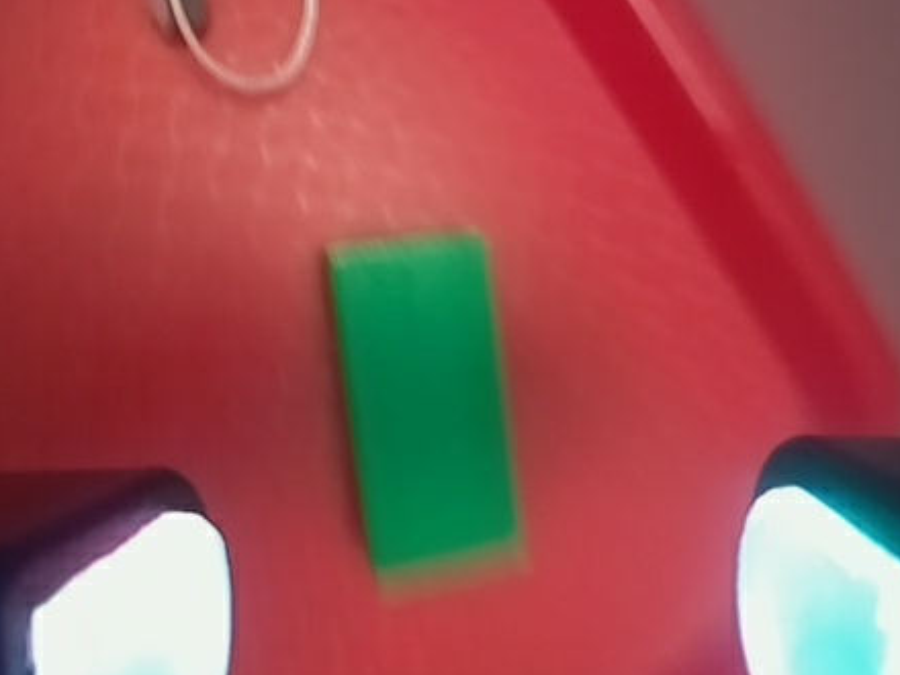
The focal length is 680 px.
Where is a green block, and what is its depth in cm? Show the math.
Position in the image: (424, 403)
Opposite edges: (405, 238), (449, 573)
Size in pixels = √((449 − 405)² + (573 − 238)²) = 338 px
Physical size ≈ 7.5 cm
Depth = focal length × physical size ÷ size in pixels = 680 × 7.5 ÷ 338 = 15.1 cm
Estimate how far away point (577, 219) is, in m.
0.157
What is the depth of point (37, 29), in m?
0.126
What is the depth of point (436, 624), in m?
0.154
